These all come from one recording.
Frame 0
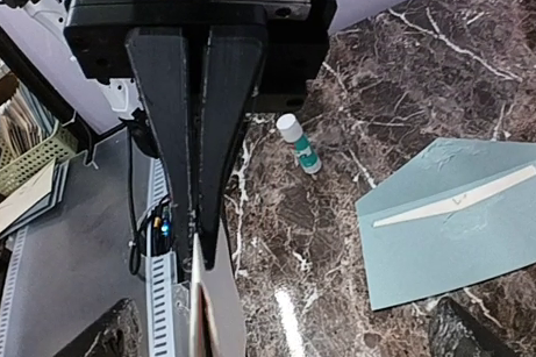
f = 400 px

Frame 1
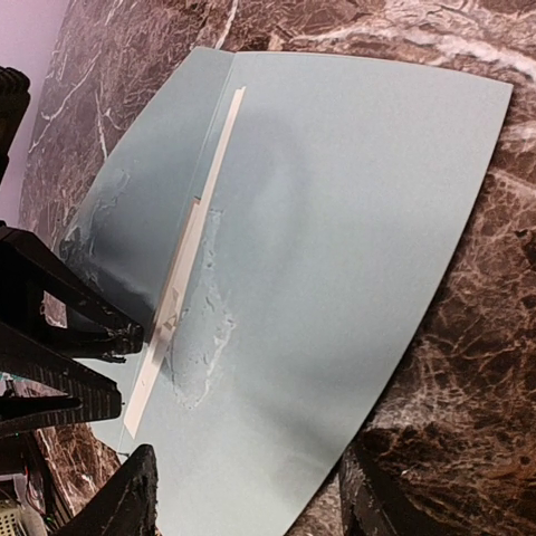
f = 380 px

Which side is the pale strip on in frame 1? left
